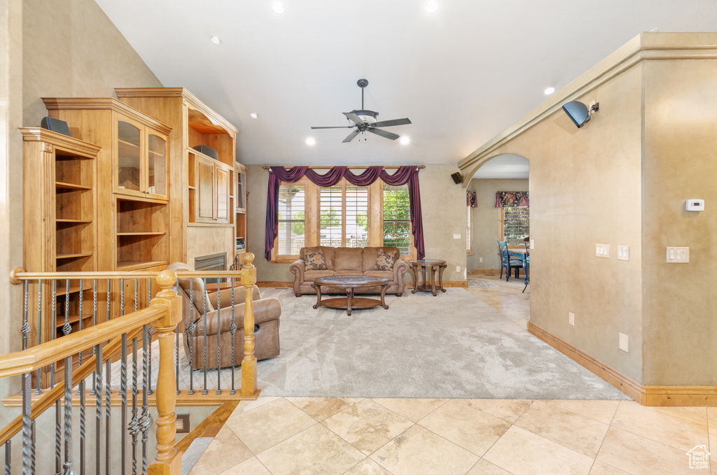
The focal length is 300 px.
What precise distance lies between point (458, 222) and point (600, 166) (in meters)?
4.20

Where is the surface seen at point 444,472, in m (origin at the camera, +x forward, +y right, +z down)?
(1.58, 0.45, 1.24)

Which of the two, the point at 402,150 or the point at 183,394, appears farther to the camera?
the point at 402,150

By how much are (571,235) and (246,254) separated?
301 cm

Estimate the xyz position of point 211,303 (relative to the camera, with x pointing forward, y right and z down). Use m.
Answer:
(2.90, -1.42, 0.63)

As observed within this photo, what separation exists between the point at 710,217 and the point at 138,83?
241 inches

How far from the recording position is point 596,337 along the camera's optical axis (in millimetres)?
2625

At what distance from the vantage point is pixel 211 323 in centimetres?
253

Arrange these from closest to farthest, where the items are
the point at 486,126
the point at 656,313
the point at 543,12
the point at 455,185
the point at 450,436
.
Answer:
the point at 450,436, the point at 656,313, the point at 543,12, the point at 486,126, the point at 455,185

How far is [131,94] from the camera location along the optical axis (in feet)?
12.1

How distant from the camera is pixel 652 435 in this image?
184 centimetres

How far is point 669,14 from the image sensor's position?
3133 millimetres

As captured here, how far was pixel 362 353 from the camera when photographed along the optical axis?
304cm

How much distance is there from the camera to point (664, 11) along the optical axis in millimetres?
3111

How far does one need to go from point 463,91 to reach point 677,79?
271cm

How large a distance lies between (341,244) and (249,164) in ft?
8.97

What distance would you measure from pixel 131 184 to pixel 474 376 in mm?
3861

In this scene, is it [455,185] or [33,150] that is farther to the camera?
[455,185]

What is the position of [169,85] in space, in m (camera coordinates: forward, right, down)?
(4.52, -2.85, -2.28)

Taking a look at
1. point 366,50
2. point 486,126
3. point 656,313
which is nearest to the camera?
point 656,313

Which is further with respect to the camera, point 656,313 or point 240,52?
point 240,52

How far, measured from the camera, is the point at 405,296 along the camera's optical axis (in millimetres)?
5656

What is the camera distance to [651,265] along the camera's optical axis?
2189mm
